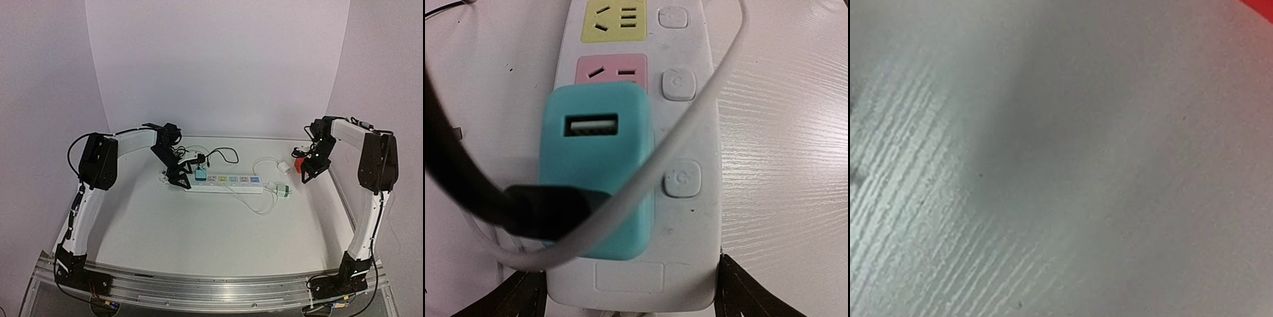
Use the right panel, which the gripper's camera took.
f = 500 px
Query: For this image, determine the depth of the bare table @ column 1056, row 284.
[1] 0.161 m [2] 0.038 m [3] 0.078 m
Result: 1
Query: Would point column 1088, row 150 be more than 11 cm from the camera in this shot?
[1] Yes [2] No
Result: 1
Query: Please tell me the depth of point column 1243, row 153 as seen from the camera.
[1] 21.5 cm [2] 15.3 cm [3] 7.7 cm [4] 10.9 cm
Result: 2
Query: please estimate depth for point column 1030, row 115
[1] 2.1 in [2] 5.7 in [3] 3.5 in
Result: 2
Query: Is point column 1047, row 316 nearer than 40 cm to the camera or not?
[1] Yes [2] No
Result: 1
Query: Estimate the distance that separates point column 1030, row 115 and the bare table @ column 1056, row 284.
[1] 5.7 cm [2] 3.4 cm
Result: 1
